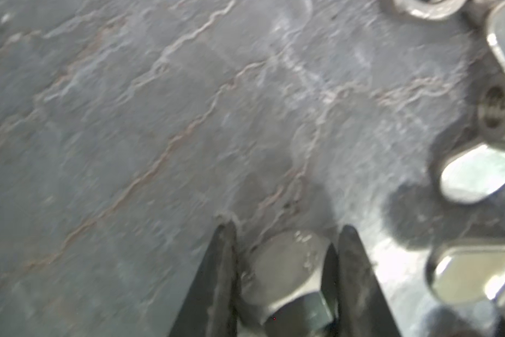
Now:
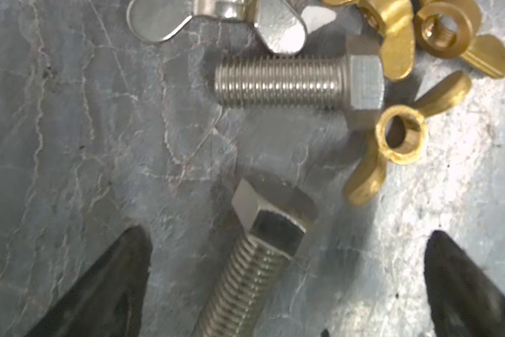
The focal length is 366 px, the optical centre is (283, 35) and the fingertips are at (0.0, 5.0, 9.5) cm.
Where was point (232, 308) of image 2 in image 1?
out of view
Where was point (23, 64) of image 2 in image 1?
[274, 179]
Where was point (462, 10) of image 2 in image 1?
out of view
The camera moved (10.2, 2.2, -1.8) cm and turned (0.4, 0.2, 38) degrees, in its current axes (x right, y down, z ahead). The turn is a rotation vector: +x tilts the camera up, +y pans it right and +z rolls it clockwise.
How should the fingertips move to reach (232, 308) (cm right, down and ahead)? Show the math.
Match in image 1: out of view, so can't triangulate
Estimated depth ≈ 10.1 cm
Right of the camera ≈ -1.4 cm
Down from the camera ≈ 7.1 cm
From the fingertips = (right, down, depth) − fingertips = (-1.4, 7.1, 10.1) − (0.0, 5.0, 9.5) = (-1.4, 2.1, 0.6) cm
Would the fingertips close on that exact spot? no
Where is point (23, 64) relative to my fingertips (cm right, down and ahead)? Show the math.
Match in image 1: (274, 179)
Lens distortion: small
With the camera's turn undone = (274, 179) rotated by (-0.4, -0.2, -38) degrees = (364, 157)
Shift in x = 364 − 23 = 341 px
Pixels from centre = 364 − 283 = 81 px
Depth = (focal length × move right − pixels from centre × move ahead) / shift = (366 × 10.2 − 81 × (-1.8)) / 341 = (3733.2 − (-145.8)) / 341 = 3879 / 341 = 11.4 cm
Right of the camera = (x − centre x) × depth / focal length = (23 − 283) × 11.4 / 366 = -8.1 cm
Down from the camera = (y − centre y) × depth / focal length = (64 − 35) × 11.4 / 366 = 0.9 cm
From the fingertips = (right, down, depth) − fingertips = (-8.1, 0.9, 11.4) − (0.0, 5.0, 9.5) = (-8.1, -4.1, 1.9) cm
Would the fingertips close on that exact spot? no
